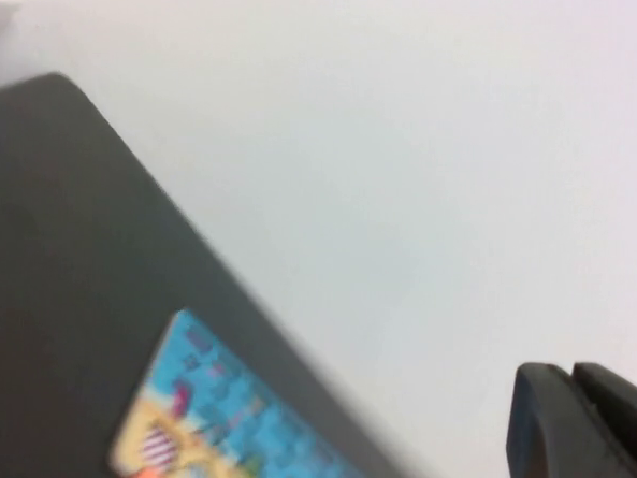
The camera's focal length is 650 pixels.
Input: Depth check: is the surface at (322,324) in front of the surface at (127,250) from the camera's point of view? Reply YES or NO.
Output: NO
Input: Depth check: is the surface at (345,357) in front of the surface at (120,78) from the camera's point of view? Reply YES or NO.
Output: NO
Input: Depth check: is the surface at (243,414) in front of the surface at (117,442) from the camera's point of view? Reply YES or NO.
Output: NO
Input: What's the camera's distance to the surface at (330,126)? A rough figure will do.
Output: 61 centimetres
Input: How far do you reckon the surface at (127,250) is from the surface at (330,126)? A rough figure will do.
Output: 22 centimetres
